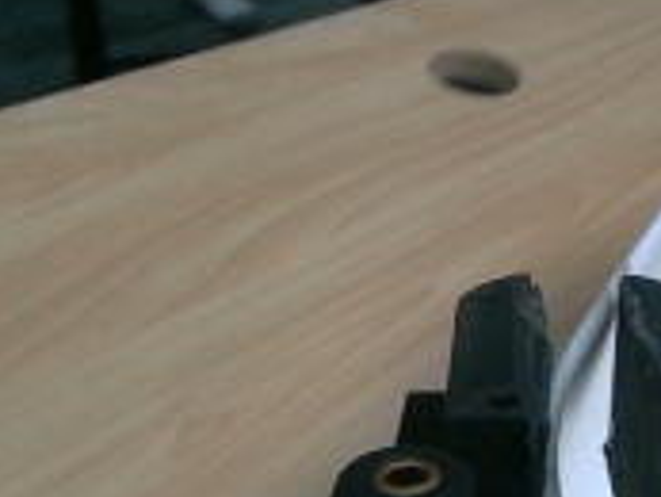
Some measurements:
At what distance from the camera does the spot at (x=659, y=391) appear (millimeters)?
76

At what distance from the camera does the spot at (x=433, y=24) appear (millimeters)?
486

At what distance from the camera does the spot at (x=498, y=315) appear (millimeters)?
96

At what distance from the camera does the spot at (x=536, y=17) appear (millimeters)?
506

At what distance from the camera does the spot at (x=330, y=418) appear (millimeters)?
270

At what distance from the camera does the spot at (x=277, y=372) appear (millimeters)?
284

